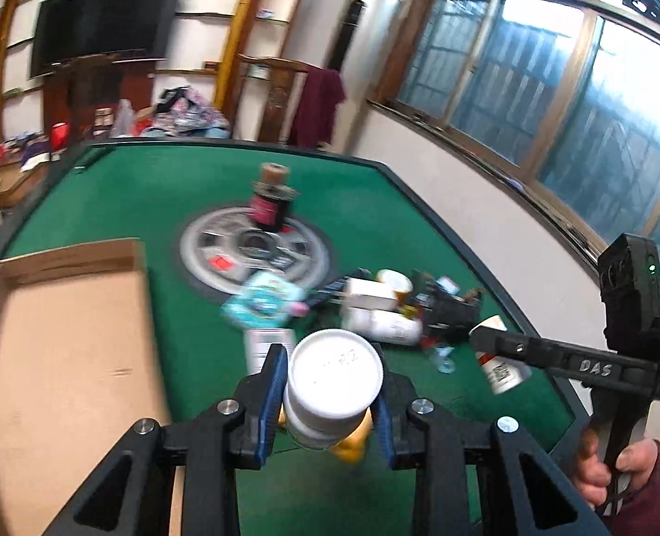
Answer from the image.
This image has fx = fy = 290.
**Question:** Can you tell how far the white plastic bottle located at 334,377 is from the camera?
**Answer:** approximately 86 millimetres

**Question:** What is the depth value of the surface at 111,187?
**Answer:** approximately 369 millimetres

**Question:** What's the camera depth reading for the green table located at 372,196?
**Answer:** approximately 613 millimetres

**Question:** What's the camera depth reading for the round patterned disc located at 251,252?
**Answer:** approximately 353 millimetres

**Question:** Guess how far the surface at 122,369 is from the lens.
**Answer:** approximately 183 millimetres

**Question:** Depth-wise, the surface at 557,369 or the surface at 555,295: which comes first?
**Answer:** the surface at 557,369

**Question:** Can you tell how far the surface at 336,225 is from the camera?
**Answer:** approximately 472 millimetres

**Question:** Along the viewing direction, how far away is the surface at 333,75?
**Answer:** approximately 1064 millimetres

